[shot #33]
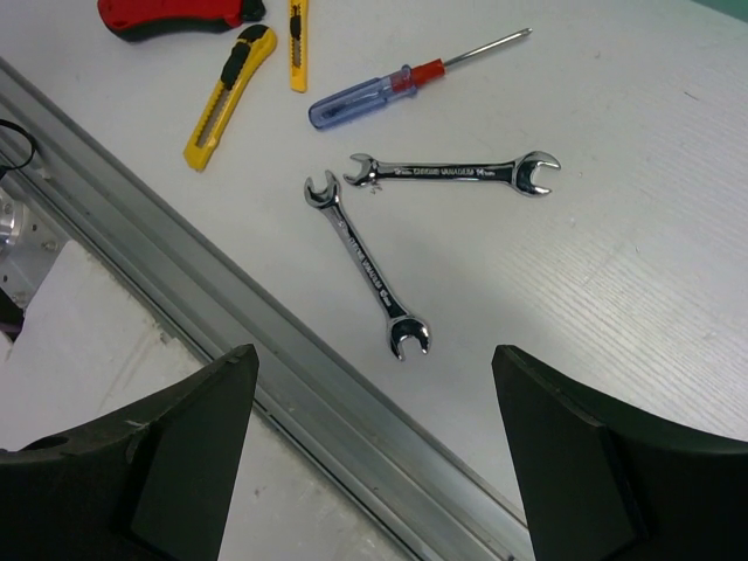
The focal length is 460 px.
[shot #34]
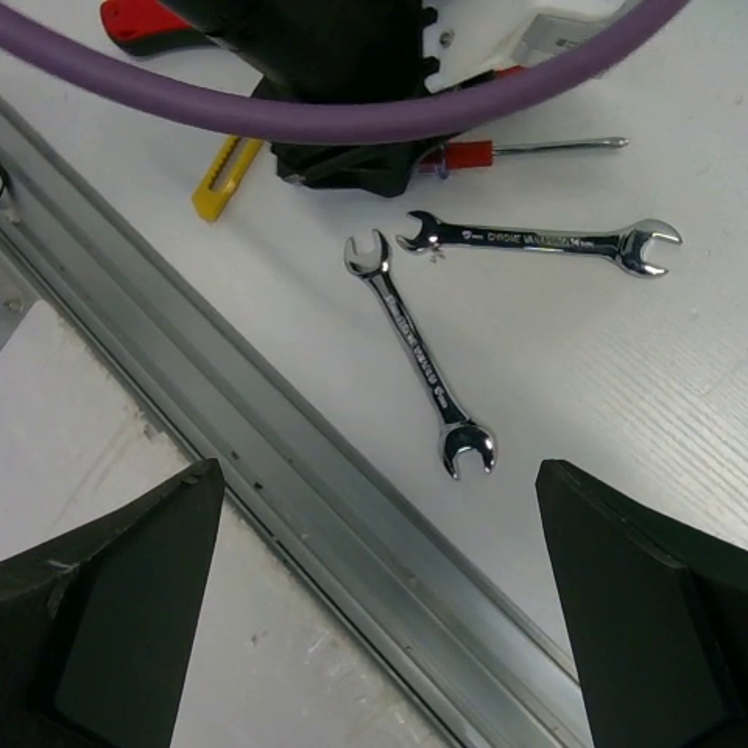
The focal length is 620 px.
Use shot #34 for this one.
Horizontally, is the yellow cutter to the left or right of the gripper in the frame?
Left.
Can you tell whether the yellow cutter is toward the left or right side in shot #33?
Left.
